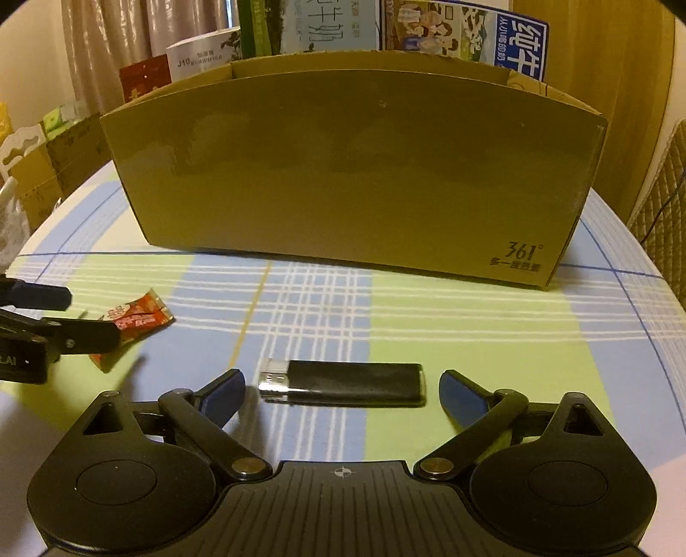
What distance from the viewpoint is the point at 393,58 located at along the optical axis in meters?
0.268

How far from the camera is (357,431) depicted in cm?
14.1

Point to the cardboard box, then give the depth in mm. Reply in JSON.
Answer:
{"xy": [343, 172], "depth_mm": 169}

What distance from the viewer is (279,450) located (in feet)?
0.439

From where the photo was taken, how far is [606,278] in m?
0.205

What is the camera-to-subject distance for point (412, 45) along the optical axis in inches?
14.84

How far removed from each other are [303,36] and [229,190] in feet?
1.136

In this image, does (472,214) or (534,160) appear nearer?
(534,160)

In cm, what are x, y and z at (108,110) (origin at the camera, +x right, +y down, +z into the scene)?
(-129.4, -102.4, 118.0)

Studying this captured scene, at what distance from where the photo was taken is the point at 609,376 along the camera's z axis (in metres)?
0.145

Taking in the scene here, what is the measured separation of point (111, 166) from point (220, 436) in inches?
23.28

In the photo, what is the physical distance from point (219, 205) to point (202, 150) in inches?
1.67

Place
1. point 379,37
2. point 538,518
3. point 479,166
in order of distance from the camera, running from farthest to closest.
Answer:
point 379,37 → point 479,166 → point 538,518

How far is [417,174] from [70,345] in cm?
20.1

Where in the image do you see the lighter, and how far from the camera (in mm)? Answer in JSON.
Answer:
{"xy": [343, 382], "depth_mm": 150}

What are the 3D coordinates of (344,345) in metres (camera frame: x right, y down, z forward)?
(0.000, 0.027, 0.177)

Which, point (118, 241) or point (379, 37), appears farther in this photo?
point (379, 37)

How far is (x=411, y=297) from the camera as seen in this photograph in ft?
0.655

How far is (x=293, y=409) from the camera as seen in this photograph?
0.490ft
